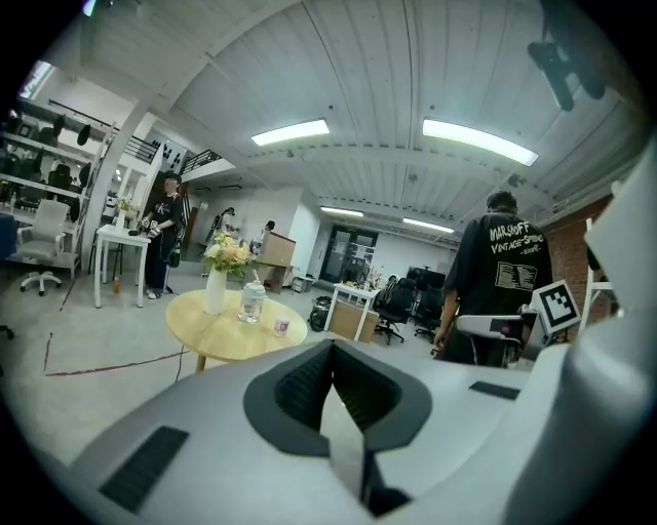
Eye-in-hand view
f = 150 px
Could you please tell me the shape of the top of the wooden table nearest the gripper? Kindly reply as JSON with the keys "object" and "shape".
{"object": "wooden table top", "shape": "round"}
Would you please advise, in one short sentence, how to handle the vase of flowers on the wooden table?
Please grip the vase gently around its body and keep it upright so that the flowers don't spill out.
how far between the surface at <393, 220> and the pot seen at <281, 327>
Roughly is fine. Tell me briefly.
Just about 4.5 m.
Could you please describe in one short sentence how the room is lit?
The room is lit by bright rectangular ceiling lights.
